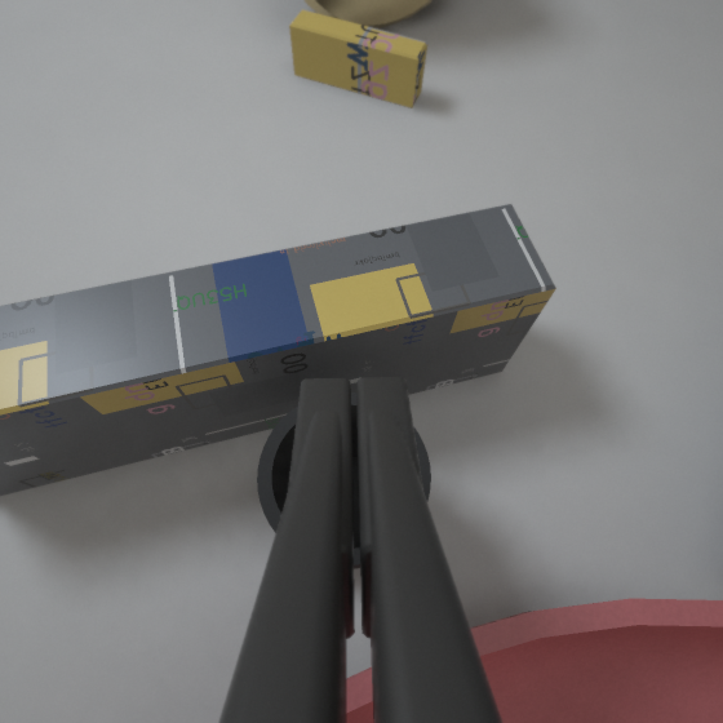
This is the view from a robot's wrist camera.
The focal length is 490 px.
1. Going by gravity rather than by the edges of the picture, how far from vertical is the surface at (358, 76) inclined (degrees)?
about 0 degrees
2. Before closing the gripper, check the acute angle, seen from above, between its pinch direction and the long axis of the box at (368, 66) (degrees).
about 23 degrees
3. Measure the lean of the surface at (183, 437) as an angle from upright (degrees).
about 0 degrees
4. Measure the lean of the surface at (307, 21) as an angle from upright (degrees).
about 88 degrees
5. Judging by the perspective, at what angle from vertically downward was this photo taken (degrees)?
about 26 degrees
